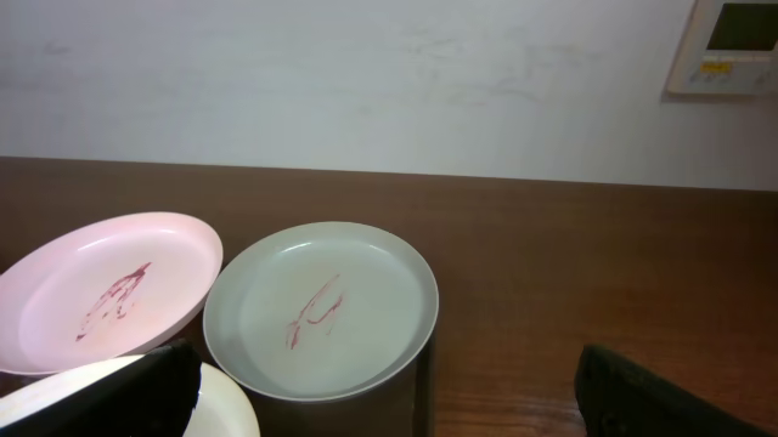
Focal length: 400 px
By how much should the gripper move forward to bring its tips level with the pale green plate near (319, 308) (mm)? 201 mm.
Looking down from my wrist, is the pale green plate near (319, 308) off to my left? Yes.
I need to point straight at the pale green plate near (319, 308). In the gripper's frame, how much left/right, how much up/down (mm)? Left by 58 mm, down by 139 mm.
